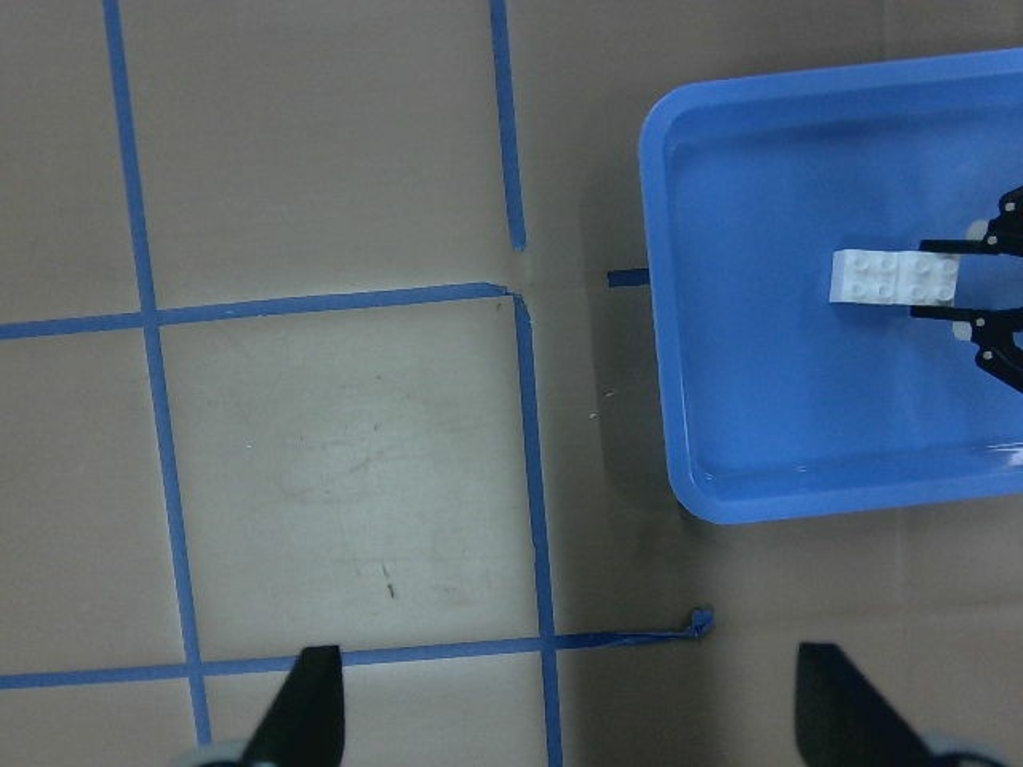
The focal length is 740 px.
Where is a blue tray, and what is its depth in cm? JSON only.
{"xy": [811, 406], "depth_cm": 48.3}
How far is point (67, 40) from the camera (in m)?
0.463
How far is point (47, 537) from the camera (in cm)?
49.5
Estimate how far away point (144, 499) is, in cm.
49.2
